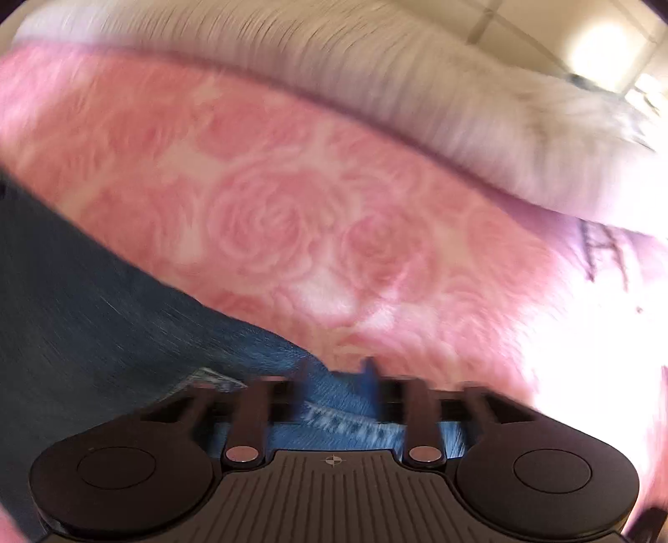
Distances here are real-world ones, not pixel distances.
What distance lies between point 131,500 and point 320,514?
34 millimetres

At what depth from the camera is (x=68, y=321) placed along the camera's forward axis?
0.159 meters

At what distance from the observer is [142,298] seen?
0.595ft

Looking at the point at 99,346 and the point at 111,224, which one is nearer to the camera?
the point at 99,346

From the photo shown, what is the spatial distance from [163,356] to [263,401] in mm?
117

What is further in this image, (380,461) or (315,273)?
(315,273)

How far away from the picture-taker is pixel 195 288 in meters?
0.219

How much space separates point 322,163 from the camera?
1.019 ft

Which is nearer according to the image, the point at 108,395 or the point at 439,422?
the point at 439,422

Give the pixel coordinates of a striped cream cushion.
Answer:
(376, 84)

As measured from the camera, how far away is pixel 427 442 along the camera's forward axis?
0.202 ft

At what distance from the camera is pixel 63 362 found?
14.7cm

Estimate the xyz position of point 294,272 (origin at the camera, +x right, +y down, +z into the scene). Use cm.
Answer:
(-2.3, -1.4, 24.4)

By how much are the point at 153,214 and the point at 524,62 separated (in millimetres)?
474

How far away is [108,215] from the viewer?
22.2 cm

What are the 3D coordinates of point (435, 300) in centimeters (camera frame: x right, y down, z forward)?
(10.0, 0.9, 26.7)

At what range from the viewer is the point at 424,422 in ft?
0.230

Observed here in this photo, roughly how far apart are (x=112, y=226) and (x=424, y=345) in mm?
285
